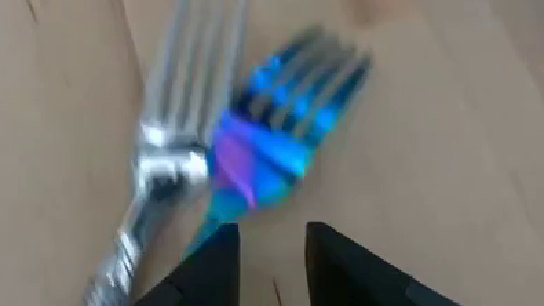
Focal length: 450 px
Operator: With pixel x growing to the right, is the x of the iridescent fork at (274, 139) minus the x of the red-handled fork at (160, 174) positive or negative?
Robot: Positive.
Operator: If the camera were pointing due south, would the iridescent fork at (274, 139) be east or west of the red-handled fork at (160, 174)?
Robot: West.
